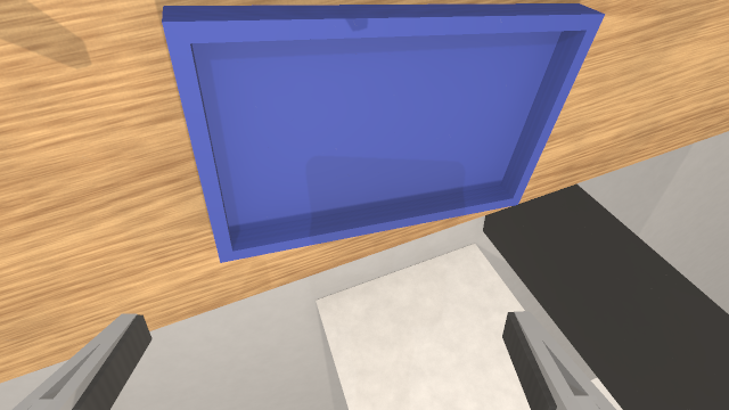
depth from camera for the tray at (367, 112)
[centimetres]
about 18.8 cm

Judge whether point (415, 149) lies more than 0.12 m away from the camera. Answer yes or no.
yes

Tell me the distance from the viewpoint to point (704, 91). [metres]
about 0.274 m

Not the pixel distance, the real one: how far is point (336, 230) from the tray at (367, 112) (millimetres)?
about 67 mm

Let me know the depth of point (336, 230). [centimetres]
about 21.5 cm

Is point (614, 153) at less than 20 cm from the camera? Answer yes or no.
no

